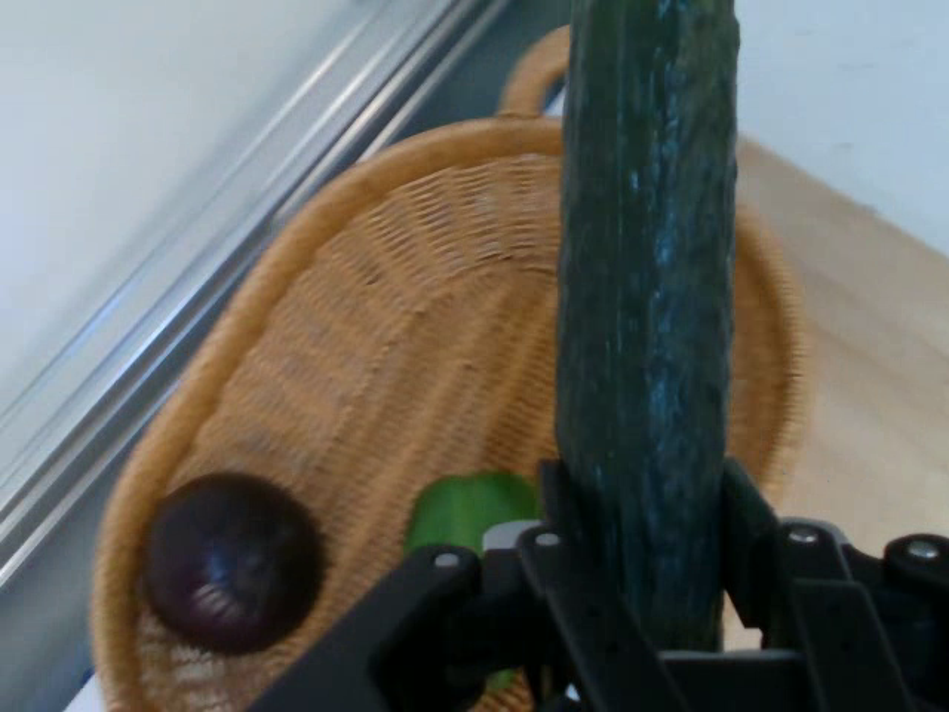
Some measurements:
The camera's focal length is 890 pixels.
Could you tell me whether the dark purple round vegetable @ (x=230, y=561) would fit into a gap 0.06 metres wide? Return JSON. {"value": false}
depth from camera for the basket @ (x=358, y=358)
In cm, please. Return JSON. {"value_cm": 49.0}
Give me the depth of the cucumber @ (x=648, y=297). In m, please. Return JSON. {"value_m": 0.157}
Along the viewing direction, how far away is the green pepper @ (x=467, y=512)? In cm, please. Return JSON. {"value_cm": 38.2}
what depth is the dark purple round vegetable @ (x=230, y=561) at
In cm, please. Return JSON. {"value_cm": 38.4}
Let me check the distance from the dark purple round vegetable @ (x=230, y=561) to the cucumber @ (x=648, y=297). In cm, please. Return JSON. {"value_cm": 28.2}
